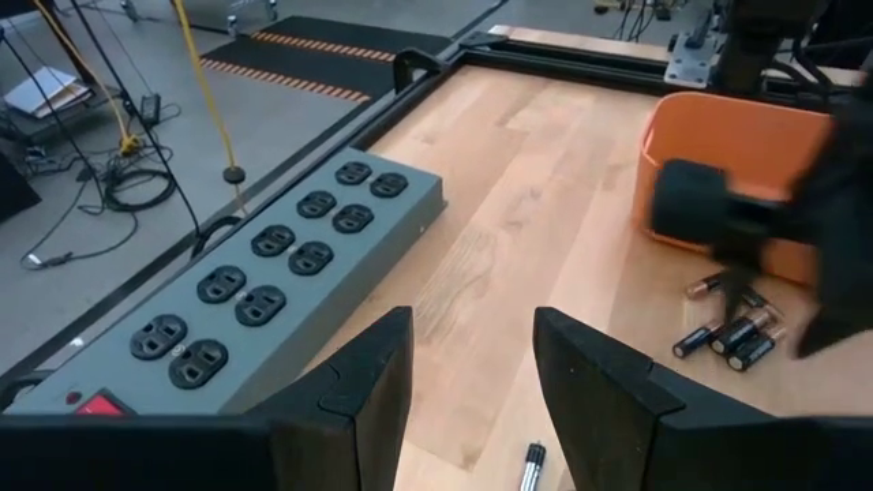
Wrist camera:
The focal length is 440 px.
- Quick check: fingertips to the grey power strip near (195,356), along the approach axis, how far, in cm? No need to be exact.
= 13
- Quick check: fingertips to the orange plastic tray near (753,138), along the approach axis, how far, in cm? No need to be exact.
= 31
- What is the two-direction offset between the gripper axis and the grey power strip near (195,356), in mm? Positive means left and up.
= (+159, -97)
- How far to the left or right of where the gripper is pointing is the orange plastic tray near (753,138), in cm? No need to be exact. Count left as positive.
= -27
